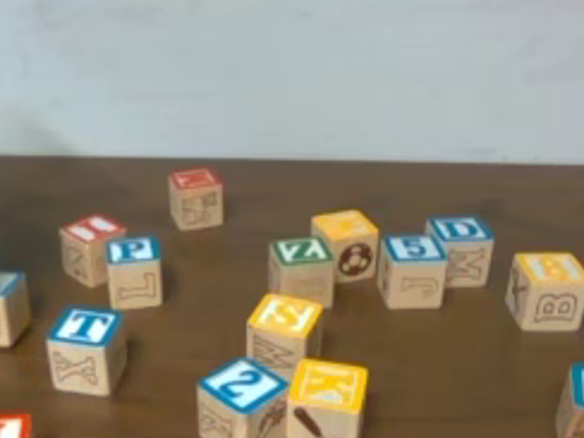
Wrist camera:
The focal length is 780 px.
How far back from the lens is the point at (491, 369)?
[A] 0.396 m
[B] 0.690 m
[A] 0.396 m
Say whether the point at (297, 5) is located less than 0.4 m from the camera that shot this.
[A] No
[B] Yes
[A] No
